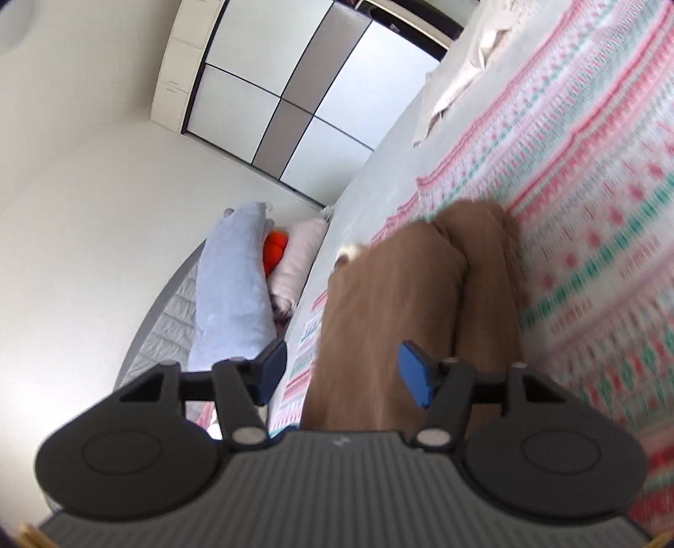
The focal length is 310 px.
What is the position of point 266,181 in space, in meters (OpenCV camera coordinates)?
(-0.682, -0.857, 2.701)

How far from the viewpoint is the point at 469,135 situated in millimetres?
530

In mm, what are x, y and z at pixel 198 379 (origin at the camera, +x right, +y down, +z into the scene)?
(-44, 31, 85)

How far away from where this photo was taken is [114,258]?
1.667 metres

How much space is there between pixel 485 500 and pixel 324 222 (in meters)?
1.649

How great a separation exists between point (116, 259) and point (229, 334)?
1178 millimetres

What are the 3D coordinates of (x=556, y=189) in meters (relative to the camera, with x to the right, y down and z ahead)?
(0.219, -0.089, 0.259)

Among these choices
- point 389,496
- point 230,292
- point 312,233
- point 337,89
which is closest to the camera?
point 389,496

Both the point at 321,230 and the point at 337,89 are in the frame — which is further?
the point at 337,89

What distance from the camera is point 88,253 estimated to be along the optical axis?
1573 mm

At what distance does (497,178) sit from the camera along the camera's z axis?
1.233 feet

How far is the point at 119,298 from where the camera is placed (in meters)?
1.578

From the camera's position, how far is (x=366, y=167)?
1541 millimetres

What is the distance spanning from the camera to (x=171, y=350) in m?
1.467

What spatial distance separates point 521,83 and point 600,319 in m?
0.469

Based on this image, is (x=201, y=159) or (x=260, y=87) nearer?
(x=260, y=87)

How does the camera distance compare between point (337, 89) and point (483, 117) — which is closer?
point (483, 117)

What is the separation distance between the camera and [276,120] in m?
2.293

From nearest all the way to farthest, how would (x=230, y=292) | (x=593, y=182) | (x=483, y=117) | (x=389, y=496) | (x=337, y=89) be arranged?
(x=389, y=496)
(x=593, y=182)
(x=483, y=117)
(x=230, y=292)
(x=337, y=89)

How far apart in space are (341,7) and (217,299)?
6.500 ft

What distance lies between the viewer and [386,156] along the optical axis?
1.179m

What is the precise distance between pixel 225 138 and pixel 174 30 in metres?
1.170

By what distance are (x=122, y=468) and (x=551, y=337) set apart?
0.255 meters
